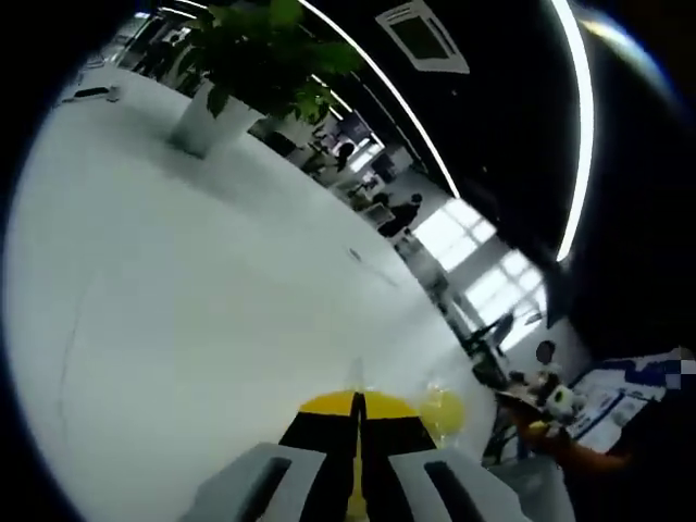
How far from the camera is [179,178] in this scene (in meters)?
0.211

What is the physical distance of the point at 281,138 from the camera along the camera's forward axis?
210.6 centimetres

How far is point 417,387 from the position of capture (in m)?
0.362

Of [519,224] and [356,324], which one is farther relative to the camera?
[519,224]

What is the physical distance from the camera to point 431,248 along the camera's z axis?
16.736 feet

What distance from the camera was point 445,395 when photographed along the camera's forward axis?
319 millimetres

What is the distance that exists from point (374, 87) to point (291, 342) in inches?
215.55

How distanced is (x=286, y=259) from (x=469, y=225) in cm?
534.9

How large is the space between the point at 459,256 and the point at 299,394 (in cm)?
510.0

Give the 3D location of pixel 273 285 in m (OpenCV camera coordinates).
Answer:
(-0.100, 0.005, 0.254)

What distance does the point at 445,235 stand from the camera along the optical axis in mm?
5025

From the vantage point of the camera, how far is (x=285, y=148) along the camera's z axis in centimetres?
220.3

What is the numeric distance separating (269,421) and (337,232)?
0.550m

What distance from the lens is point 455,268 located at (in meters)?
4.676

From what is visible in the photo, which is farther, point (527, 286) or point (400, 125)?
point (400, 125)

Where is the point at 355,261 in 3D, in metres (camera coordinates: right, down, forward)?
(-0.012, -0.050, 0.576)

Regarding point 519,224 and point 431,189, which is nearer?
point 519,224
